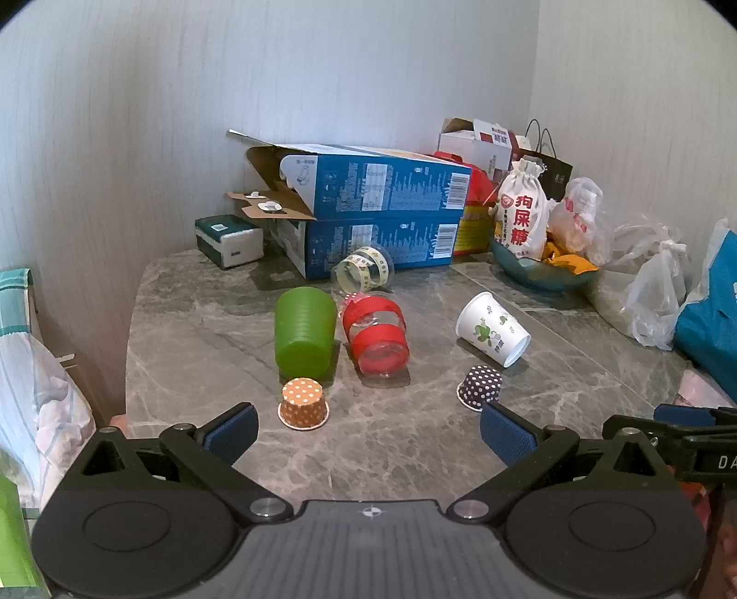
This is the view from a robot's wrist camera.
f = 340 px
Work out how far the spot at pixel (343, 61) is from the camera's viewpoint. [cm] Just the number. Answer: 57.5
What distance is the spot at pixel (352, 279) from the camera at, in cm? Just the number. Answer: 49.1
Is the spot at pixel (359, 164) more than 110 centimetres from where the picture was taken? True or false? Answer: false
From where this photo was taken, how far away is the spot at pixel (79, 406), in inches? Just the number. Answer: 18.7
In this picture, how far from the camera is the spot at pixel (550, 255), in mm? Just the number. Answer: 608
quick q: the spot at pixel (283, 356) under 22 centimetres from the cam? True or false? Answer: false
